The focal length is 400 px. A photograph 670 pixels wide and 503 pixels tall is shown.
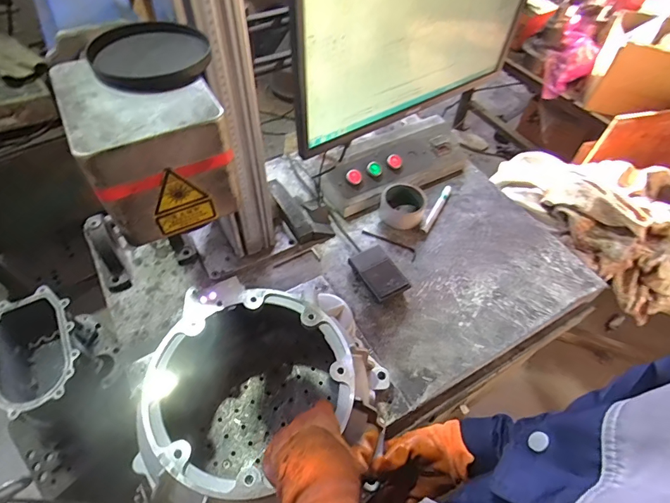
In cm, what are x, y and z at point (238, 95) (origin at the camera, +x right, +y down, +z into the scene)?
(-11.9, -19.3, 49.9)

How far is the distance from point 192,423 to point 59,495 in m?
0.666

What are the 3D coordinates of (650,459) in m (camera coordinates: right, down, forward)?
(0.171, 0.112, 0.218)

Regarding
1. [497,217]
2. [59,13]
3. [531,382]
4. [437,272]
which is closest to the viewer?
[59,13]

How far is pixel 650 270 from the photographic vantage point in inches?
42.22

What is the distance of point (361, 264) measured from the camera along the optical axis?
0.727 m

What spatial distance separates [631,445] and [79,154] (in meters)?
0.368

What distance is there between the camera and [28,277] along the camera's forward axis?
152.0cm

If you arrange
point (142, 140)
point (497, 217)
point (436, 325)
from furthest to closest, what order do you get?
point (497, 217), point (436, 325), point (142, 140)

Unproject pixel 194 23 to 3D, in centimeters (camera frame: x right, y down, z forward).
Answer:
(-14.4, -23.2, 41.1)

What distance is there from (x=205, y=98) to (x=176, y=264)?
19.77 inches

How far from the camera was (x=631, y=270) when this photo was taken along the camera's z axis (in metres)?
1.087

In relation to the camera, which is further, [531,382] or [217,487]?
[531,382]

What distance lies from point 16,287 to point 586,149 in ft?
7.311

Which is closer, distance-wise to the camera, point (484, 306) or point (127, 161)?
point (127, 161)

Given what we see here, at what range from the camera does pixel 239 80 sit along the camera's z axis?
1.599 ft

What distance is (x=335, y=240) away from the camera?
2.584 ft

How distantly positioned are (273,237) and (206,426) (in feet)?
1.129

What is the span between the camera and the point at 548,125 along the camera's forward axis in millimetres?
2232

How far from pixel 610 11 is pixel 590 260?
5.945 ft

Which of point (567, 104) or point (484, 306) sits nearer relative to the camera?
point (484, 306)

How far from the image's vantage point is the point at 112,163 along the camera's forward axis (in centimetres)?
26.1

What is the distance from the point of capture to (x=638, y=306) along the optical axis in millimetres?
1118
